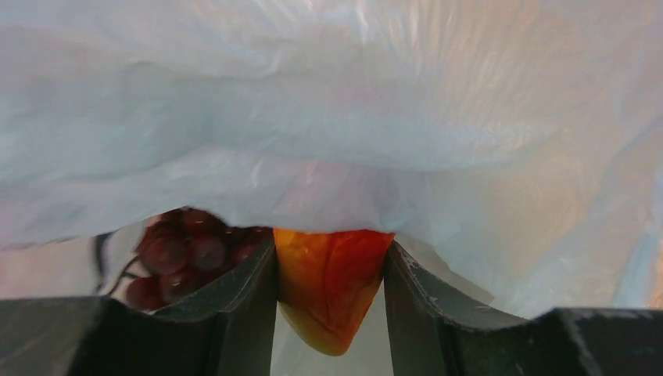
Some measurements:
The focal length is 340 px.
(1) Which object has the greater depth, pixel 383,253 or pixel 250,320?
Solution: pixel 383,253
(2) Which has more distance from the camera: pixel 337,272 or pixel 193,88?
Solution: pixel 193,88
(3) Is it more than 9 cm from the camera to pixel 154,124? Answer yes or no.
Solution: Yes.
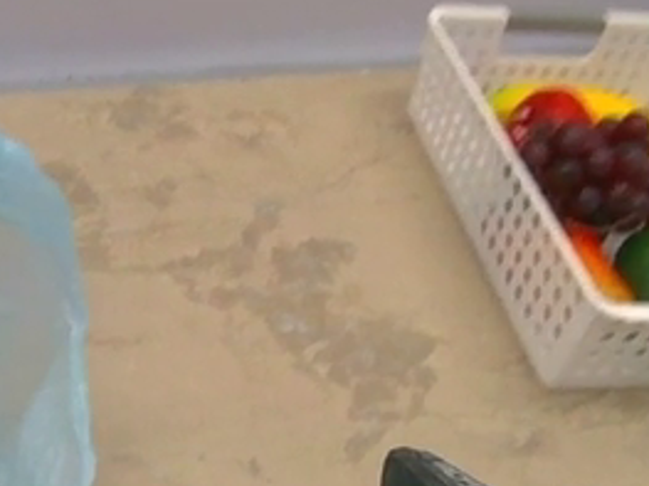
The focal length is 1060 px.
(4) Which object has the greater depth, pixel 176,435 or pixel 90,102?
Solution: pixel 90,102
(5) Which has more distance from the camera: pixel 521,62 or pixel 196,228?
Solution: pixel 521,62
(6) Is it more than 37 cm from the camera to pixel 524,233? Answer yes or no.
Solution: Yes.
